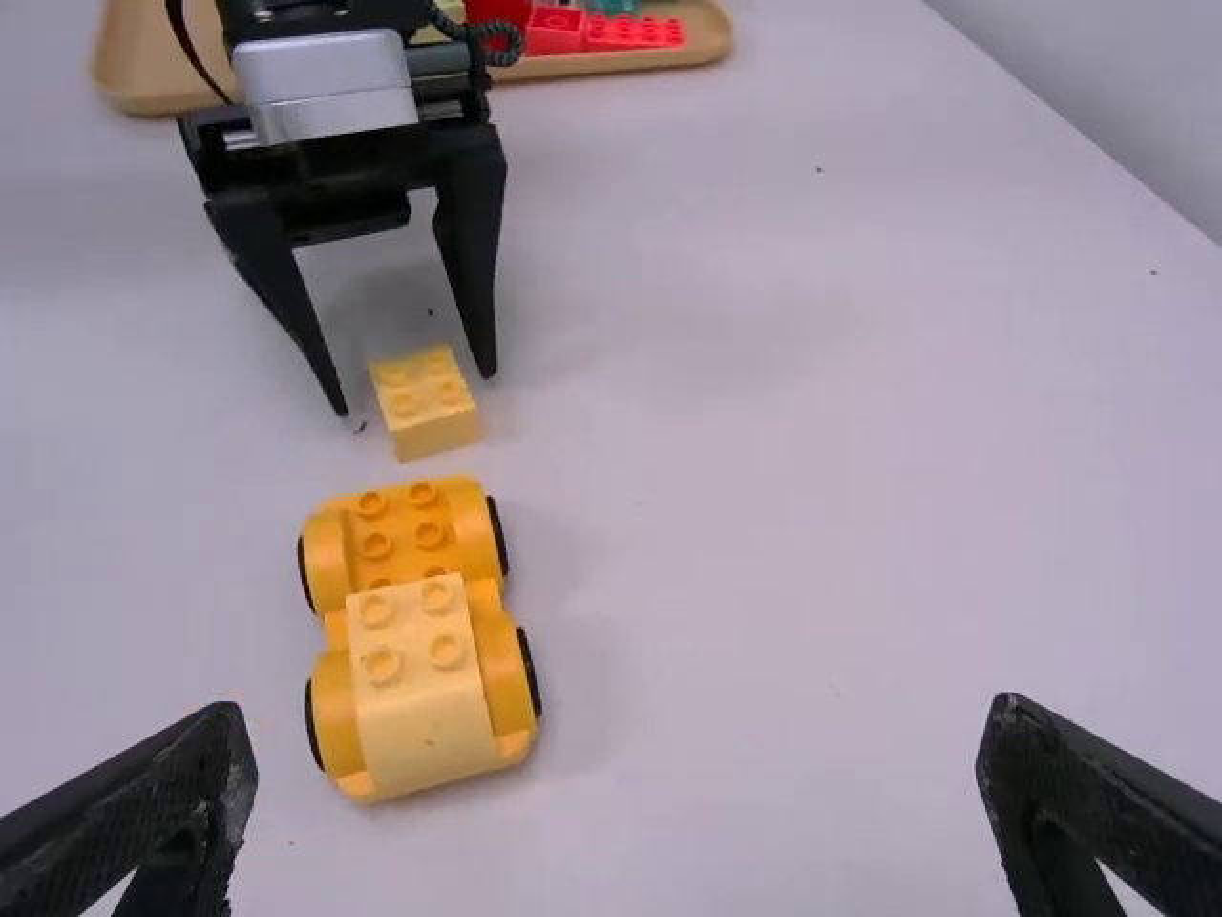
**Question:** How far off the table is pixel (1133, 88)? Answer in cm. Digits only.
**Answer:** 2.2

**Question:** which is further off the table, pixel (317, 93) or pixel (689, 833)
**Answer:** pixel (317, 93)

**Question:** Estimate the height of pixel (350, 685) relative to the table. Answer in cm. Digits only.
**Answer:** 3.3

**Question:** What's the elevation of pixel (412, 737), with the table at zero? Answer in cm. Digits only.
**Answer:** 3.2

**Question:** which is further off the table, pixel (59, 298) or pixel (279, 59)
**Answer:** pixel (279, 59)

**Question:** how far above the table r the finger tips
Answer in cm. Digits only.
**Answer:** 12.8

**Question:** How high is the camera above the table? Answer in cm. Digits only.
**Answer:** 22.5

